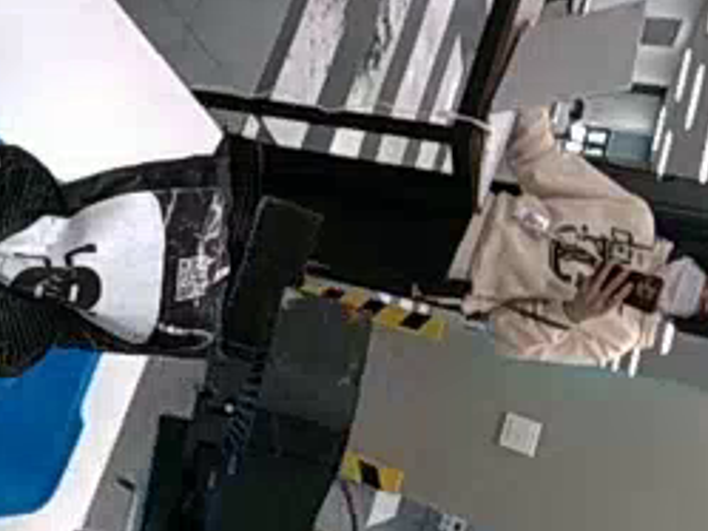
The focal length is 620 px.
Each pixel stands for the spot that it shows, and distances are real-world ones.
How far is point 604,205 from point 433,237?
42.6cm

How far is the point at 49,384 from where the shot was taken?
471mm

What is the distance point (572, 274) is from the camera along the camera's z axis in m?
1.551

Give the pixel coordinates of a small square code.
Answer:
(191, 276)

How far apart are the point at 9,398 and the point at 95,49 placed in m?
0.301

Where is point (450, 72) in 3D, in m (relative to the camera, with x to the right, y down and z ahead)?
(0.780, -1.614, 5.277)

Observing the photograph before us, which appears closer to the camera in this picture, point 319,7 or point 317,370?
point 317,370

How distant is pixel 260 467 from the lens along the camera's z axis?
0.164 m

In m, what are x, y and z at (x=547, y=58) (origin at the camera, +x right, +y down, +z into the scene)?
(0.391, -0.430, 1.335)

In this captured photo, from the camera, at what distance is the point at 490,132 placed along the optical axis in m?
1.326

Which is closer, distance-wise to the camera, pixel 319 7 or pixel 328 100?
pixel 319 7

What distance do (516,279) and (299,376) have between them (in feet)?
4.915

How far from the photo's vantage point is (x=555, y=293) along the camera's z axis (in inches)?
61.56

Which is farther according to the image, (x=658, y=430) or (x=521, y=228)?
(x=658, y=430)

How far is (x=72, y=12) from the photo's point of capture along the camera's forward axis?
466mm

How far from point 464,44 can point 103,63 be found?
541.5cm

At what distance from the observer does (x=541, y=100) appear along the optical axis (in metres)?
1.248

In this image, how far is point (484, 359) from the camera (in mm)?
2343
